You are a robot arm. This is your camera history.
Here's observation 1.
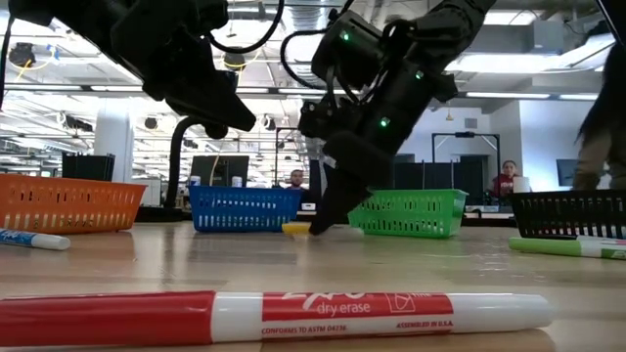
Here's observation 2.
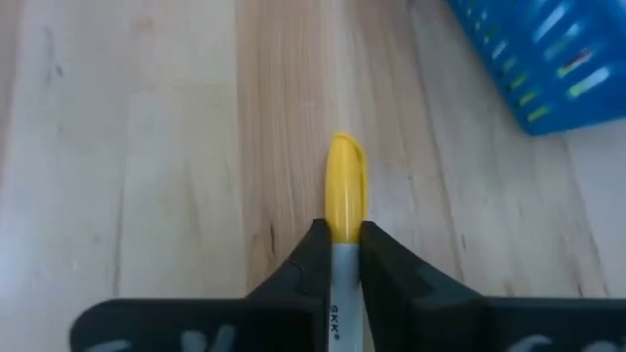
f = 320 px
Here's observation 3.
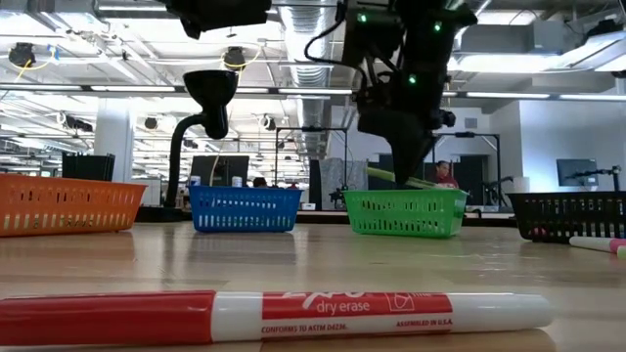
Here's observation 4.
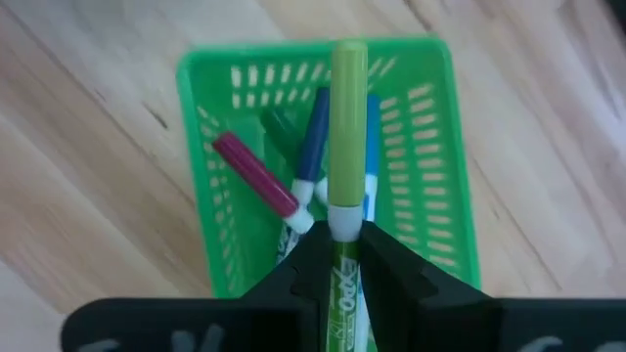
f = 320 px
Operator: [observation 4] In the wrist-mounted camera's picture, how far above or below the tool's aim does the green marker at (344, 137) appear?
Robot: up 0.035 metres
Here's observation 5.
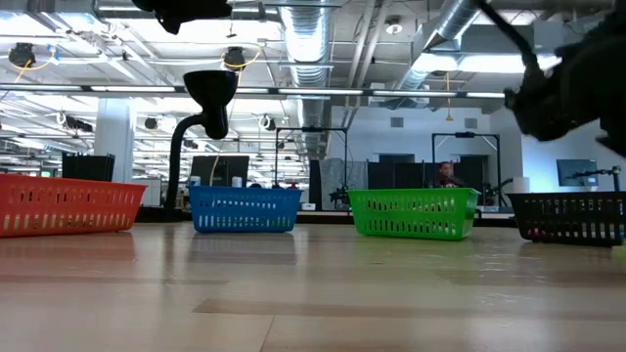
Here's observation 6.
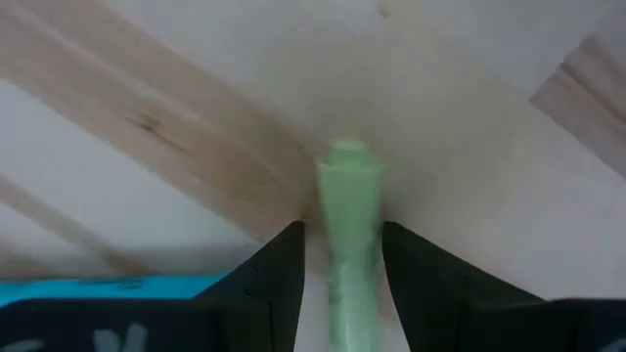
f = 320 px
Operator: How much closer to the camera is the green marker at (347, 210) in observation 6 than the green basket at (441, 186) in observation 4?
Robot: 0.047 metres
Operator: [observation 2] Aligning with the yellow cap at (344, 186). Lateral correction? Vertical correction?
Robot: left 0.001 metres, then up 0.014 metres
